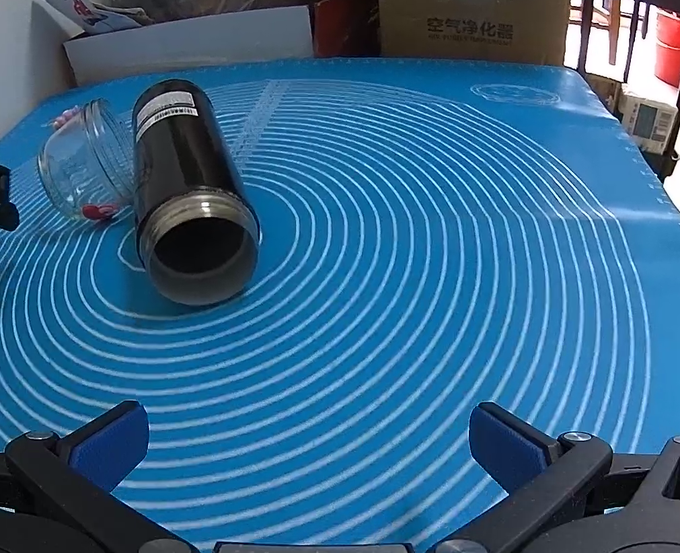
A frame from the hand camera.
- the spot at pixel (583, 27) vs the spot at pixel (652, 282), which is further away
- The spot at pixel (583, 27)
- What's the z-distance of the black flask from the camera? Roughly is fine.
- 23 centimeters
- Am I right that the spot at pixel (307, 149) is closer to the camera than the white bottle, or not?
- I can't answer that: there isn't a white bottle in the photo.
